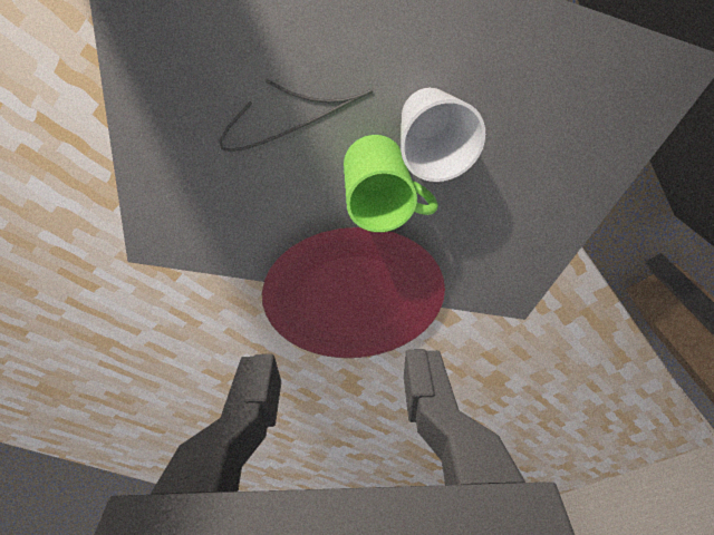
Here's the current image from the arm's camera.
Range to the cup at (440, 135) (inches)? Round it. About 16 inches.
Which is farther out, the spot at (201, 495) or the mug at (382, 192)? The mug at (382, 192).
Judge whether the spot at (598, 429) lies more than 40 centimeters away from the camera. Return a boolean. True
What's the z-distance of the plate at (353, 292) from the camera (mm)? About 568 millimeters.
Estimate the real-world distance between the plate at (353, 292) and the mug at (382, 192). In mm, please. About 172 millimeters.
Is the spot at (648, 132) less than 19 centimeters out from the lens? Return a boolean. False
